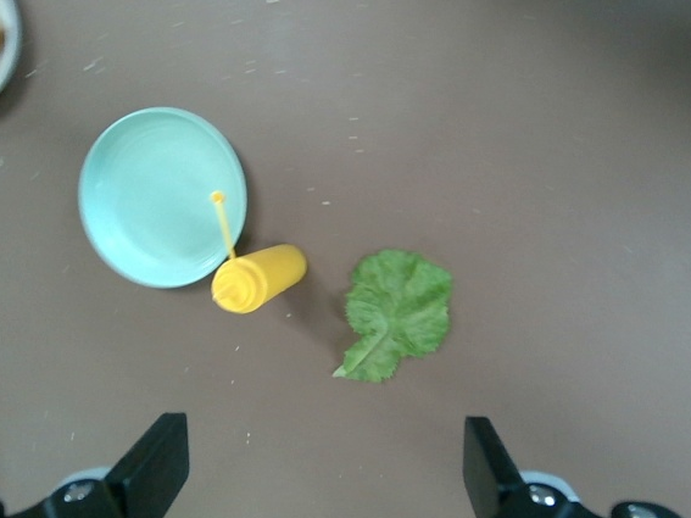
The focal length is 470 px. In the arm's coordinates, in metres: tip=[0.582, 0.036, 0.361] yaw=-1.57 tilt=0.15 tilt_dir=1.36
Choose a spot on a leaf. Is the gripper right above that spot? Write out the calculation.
Leaf: pixel (400, 295)
Spot straight below the gripper: (396, 282)
Offset right in the image: about 0.004 m
Offset up in the image: about -0.014 m
Image right, in the arm's axes = (cos(yaw), sin(yaw)) = (cos(-1.57), sin(-1.57)) = (0.001, -1.000)
Image up, in the arm's axes = (-sin(yaw), cos(yaw)) = (1.000, 0.001)
Move = offset right * image right + offset up * image up = 0.004 * (0.001, -1.000) + (-0.014) * (1.000, 0.001) = (-0.014, -0.004) m
Goal = tip + move = (0.582, 0.036) + (-0.014, -0.004) = (0.568, 0.032) m
Length of the move = sqrt((-0.014)^2 + (-0.004)^2) = 0.015 m
Lined up (within 0.02 m)? 0.015 < 0.02, so yes
